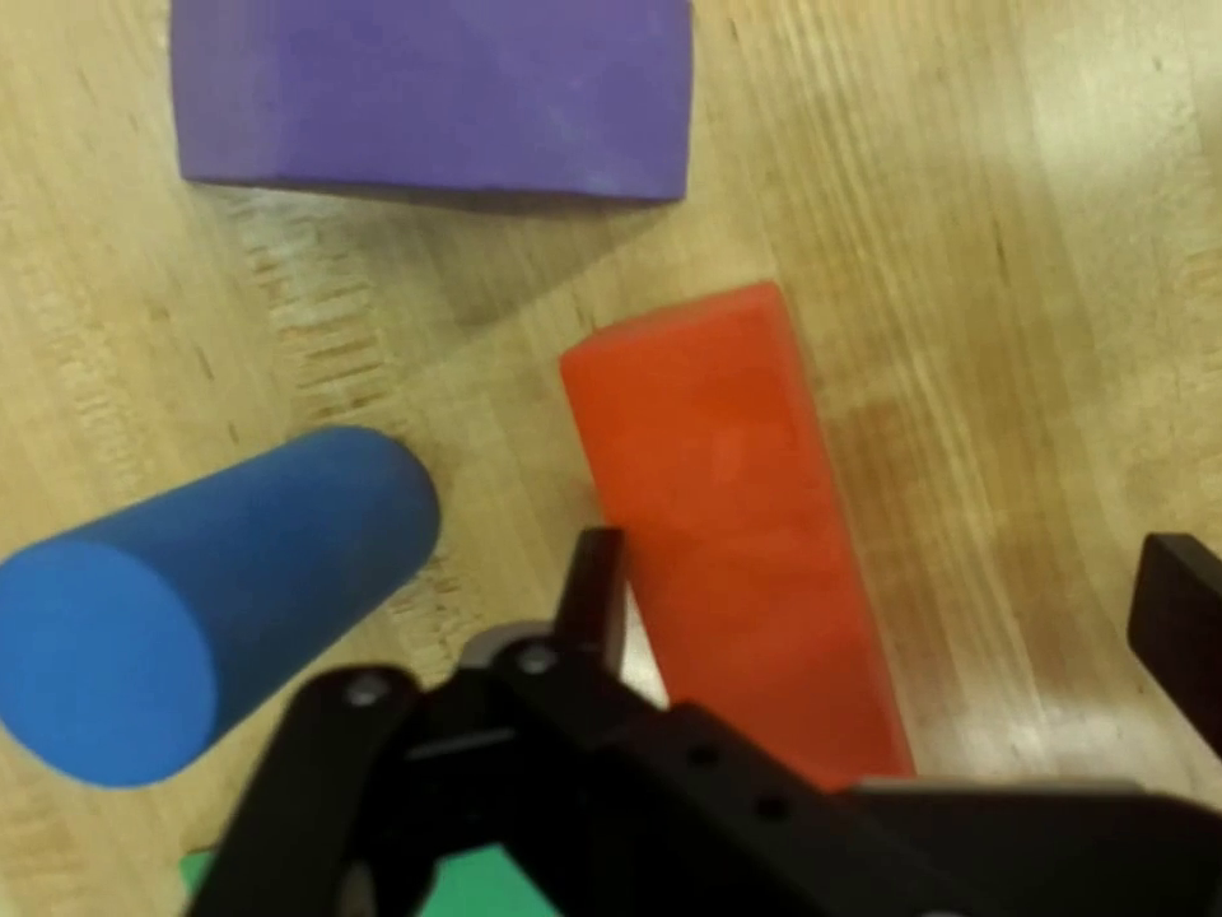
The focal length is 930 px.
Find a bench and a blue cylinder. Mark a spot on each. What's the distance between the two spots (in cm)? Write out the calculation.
Bench: pixel (1038, 320), depth ~ 17.8 cm
Blue cylinder: pixel (210, 606), depth ~ 13.1 cm
Gap across the image ~ 14.1 cm
Depth gap = 17.8 - 13.1 = 4.7 cm
Distance = sqrt(gap across the image**2 + depth gap**2) = sqrt(14.1**2 + 4.7**2) = 14.9 cm
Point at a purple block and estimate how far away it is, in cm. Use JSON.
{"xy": [439, 94], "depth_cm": 14.7}
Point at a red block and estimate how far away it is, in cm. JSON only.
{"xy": [732, 522], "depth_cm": 15.4}
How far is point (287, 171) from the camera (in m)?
0.14
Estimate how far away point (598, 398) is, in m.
0.15
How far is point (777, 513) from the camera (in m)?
0.15
